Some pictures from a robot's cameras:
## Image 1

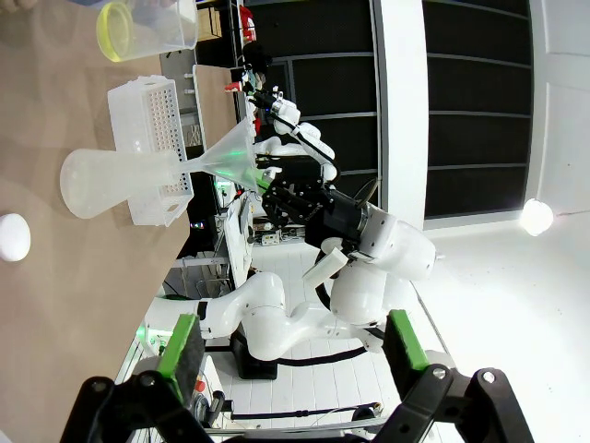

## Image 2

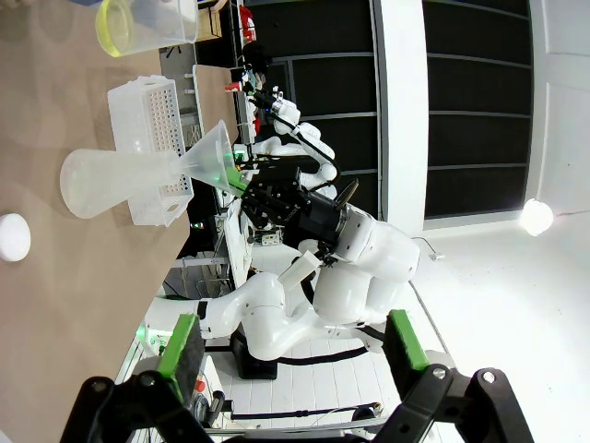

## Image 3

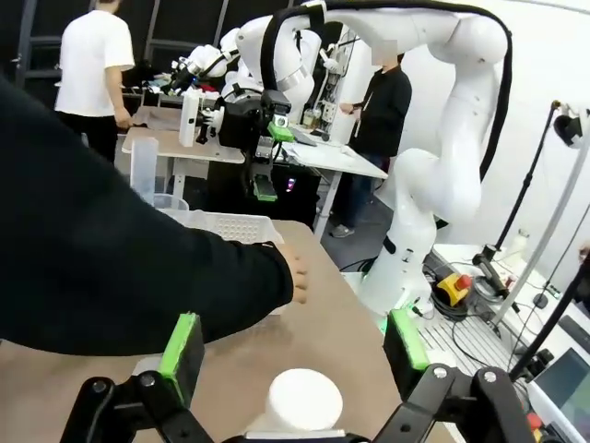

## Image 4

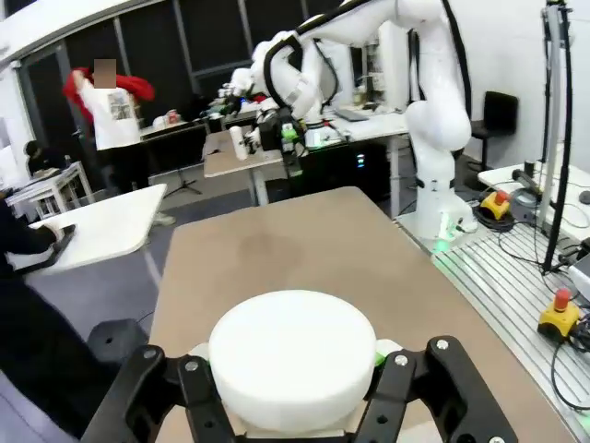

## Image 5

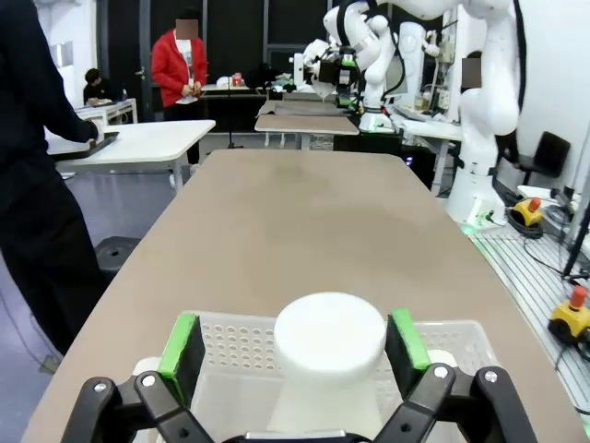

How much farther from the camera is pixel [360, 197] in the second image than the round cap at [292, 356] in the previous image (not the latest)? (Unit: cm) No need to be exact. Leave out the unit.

508

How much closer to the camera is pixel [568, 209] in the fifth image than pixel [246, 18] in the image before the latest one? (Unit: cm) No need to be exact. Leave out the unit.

313

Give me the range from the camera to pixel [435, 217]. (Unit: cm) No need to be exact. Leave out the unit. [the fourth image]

92

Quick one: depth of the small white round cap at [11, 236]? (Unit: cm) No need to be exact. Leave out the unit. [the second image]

26

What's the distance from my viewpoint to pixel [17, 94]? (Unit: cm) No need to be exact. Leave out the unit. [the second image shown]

28

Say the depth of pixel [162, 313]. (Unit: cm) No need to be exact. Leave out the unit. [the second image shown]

86

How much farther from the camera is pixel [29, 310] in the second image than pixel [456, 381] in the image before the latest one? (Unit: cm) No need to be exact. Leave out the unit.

21

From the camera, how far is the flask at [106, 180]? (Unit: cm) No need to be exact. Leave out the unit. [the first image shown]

39

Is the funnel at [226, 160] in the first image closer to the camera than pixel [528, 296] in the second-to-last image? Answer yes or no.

Yes

